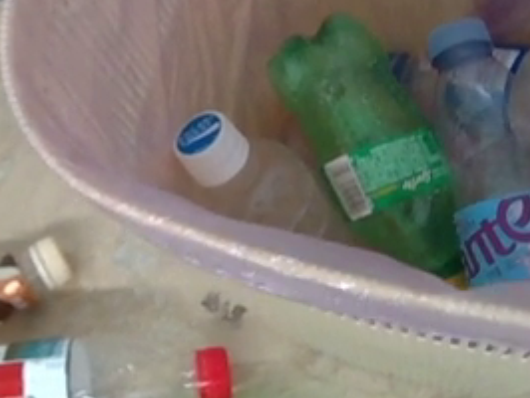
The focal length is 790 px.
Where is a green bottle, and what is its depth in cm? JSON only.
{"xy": [359, 134], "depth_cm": 38.8}
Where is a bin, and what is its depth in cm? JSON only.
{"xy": [150, 203], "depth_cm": 20.9}
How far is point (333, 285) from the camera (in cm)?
18.6
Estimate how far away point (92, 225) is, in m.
0.54
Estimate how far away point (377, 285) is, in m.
0.18
